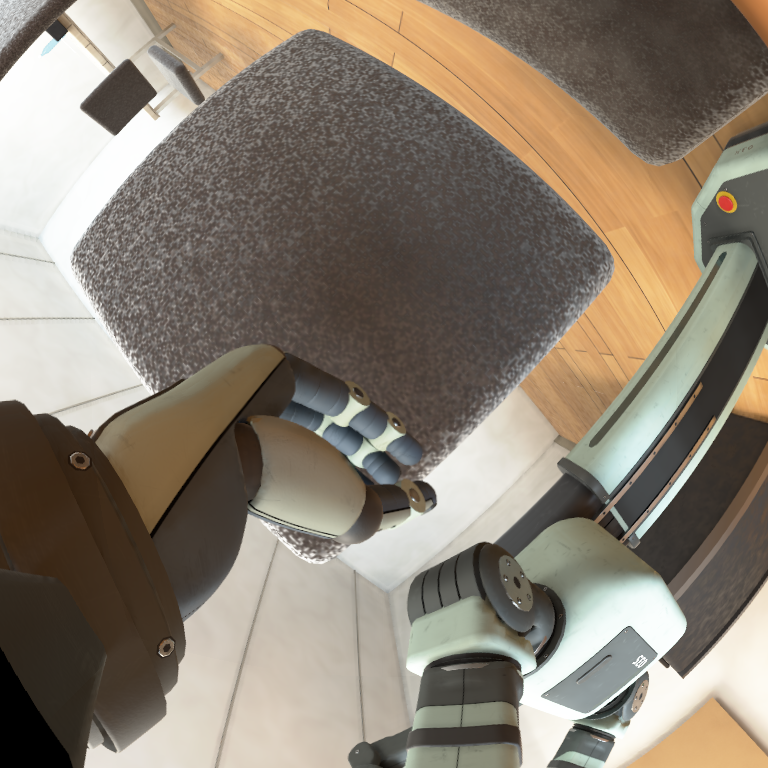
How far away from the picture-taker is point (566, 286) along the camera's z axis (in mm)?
283

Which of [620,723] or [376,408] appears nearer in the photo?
[376,408]

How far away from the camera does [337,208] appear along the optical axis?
28.8 centimetres

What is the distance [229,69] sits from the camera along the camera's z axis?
2.355 m

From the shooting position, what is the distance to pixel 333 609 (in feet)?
10.597

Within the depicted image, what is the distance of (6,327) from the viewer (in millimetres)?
2020

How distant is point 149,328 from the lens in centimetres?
29.6

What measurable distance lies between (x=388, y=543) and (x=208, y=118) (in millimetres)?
4530

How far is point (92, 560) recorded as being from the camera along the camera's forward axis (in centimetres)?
3.1

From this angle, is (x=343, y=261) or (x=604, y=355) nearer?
(x=343, y=261)

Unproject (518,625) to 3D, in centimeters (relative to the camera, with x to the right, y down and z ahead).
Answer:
(11.3, 20.3, 25.4)

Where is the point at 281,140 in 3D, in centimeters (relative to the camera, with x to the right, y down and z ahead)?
(-9.6, -22.8, 28.8)

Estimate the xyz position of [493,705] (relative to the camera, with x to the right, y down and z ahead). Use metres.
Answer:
(0.073, 0.216, 0.176)

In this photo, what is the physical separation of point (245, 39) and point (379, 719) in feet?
17.329

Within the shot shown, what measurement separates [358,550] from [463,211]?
4.506 m

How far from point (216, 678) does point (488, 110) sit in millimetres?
3193

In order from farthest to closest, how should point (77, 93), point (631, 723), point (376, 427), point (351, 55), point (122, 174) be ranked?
1. point (122, 174)
2. point (77, 93)
3. point (631, 723)
4. point (351, 55)
5. point (376, 427)

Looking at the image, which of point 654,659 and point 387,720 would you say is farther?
point 387,720

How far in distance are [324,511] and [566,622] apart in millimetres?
355

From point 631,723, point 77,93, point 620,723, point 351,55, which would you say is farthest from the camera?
point 77,93

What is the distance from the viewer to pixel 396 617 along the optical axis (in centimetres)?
383.0

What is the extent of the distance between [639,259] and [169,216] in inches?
55.62

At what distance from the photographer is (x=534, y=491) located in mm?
3854
